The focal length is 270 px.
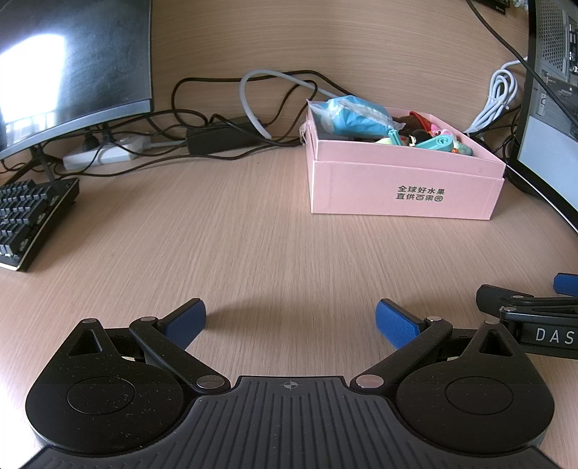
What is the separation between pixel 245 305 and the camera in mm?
165

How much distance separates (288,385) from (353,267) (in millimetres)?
137

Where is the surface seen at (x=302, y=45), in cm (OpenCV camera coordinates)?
(2.3, -28.5, 31.9)

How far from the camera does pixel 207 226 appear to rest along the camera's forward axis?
228 mm

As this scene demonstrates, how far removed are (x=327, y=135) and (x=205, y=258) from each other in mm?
174

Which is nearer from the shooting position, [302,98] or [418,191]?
[418,191]

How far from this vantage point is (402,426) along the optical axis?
0.044 m

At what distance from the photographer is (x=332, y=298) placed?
0.552ft

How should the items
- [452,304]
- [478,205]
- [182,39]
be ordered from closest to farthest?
1. [452,304]
2. [478,205]
3. [182,39]

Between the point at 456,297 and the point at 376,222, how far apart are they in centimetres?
9.7

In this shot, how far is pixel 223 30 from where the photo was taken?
1.002 ft

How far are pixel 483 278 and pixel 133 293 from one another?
0.266 metres

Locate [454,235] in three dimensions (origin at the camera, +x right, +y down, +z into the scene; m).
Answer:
(0.153, -0.005, 0.214)

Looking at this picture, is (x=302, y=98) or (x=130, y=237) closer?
(x=130, y=237)

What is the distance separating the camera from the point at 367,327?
0.150m

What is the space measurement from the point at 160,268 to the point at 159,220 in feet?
0.223

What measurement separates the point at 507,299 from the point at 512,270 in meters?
0.101

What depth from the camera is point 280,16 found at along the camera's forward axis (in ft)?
0.954

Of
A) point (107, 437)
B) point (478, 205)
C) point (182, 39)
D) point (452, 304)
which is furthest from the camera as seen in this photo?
point (182, 39)

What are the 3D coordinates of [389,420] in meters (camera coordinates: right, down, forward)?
(0.022, 0.039, 0.046)

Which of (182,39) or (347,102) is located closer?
(347,102)

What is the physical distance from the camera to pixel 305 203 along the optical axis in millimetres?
254

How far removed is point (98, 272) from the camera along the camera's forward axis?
18.3 centimetres
